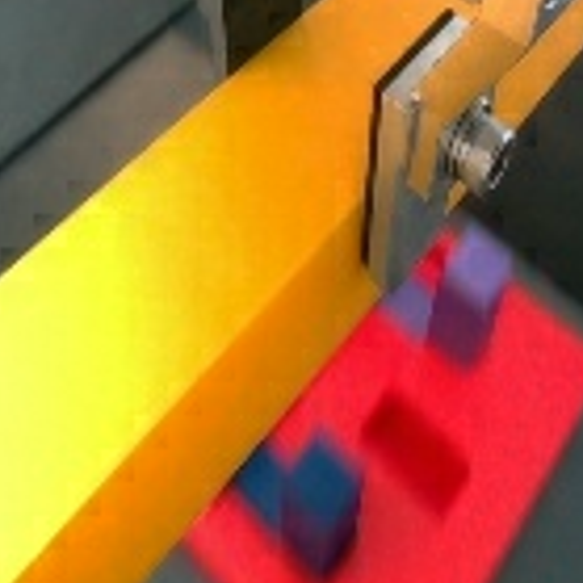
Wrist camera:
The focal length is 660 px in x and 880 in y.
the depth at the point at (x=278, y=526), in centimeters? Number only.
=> 37.1
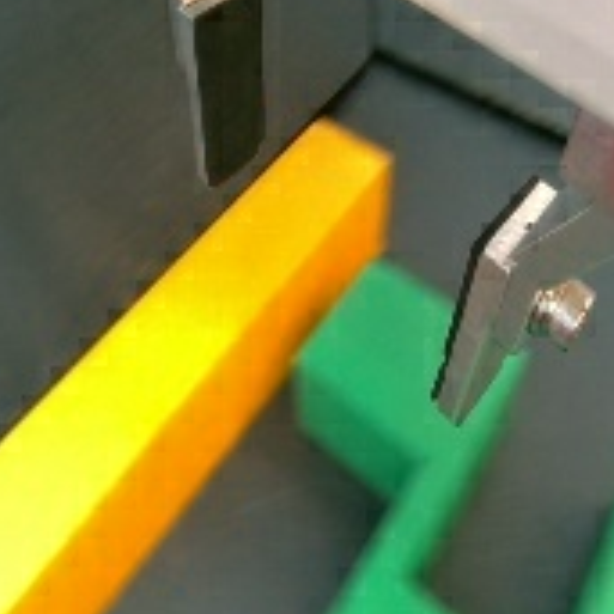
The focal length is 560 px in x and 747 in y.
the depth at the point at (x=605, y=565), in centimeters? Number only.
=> 14.7
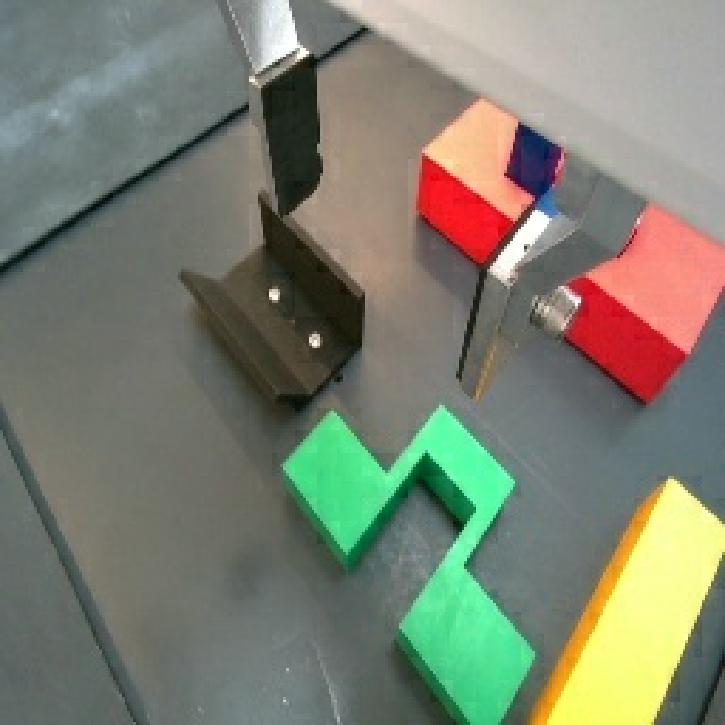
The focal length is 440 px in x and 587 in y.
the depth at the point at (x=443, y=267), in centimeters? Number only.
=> 39.7
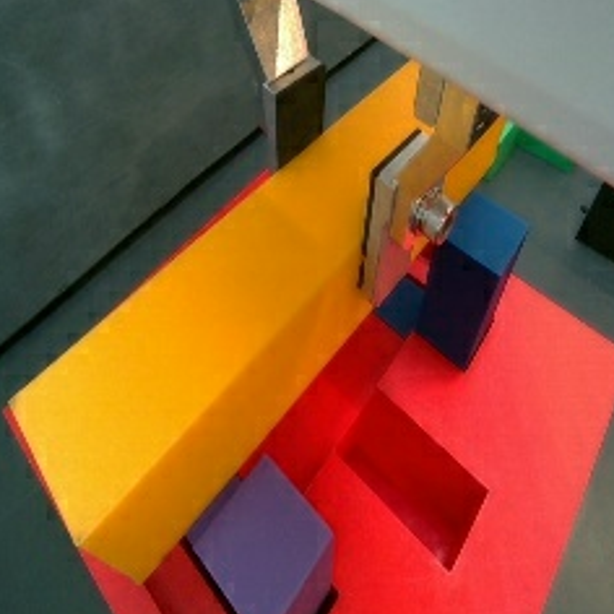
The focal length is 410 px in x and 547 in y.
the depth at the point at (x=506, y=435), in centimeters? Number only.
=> 19.0
